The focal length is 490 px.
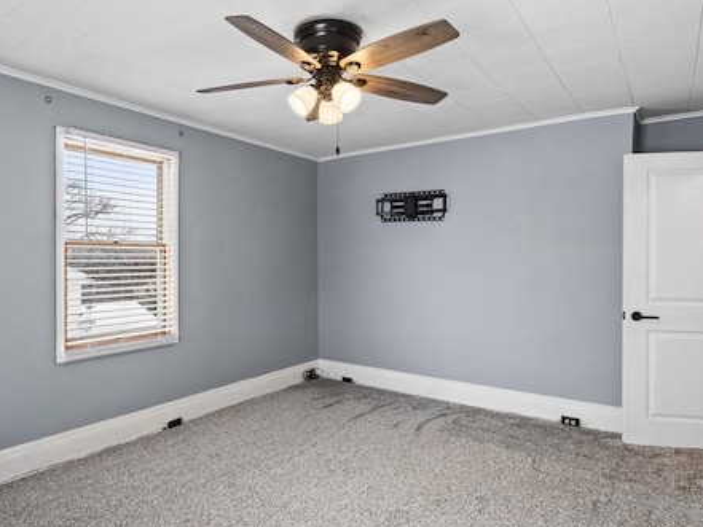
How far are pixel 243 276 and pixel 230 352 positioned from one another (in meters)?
0.71

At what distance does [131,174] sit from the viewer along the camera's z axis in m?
3.52

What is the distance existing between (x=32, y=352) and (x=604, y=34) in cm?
371

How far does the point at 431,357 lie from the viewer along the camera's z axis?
484cm

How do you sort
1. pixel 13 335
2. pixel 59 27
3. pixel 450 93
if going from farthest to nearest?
1. pixel 450 93
2. pixel 13 335
3. pixel 59 27

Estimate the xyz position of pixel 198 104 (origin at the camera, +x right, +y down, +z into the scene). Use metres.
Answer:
(-1.14, -1.17, 3.49)

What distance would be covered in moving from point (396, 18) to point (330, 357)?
3.80 m

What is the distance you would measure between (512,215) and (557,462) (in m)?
2.03

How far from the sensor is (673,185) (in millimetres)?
3829

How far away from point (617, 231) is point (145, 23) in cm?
365

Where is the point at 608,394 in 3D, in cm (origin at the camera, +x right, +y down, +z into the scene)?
(196, 102, 411)

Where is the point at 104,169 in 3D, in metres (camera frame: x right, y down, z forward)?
(-1.78, -0.67, 3.32)

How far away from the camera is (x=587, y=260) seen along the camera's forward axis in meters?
4.19

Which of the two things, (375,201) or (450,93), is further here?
(375,201)

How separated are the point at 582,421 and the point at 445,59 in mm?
3020

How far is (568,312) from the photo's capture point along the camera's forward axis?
426cm

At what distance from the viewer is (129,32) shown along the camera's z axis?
2.35 m

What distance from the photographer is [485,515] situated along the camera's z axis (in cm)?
266

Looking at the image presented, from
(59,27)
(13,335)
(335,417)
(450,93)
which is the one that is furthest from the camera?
(335,417)

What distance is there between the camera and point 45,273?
116 inches

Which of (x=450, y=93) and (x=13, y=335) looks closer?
(x=13, y=335)

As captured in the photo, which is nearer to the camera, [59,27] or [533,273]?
[59,27]

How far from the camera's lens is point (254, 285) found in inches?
183
